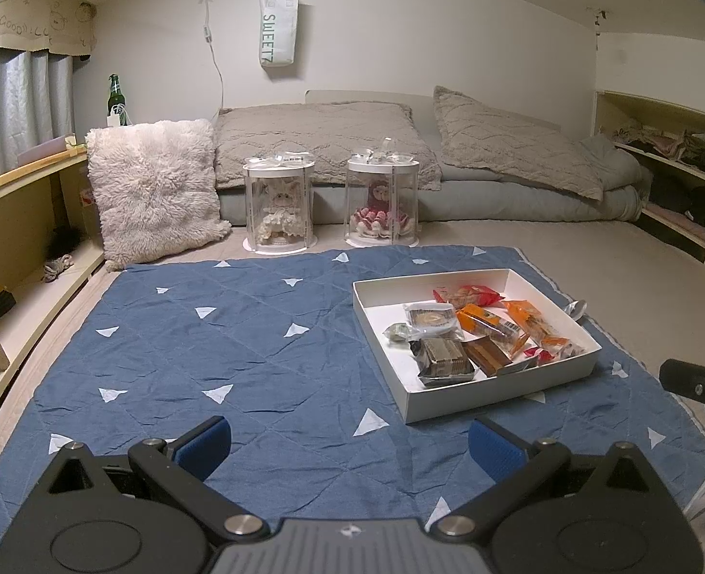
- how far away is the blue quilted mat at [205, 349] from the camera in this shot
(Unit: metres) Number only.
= 0.505
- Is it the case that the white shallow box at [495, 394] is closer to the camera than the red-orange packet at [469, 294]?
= yes
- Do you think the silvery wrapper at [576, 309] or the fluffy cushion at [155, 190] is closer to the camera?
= silvery wrapper
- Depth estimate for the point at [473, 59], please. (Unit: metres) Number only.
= 1.265
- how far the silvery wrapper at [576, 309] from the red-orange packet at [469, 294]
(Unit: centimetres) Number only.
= 22.6
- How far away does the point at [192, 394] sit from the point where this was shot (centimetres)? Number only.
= 41.4
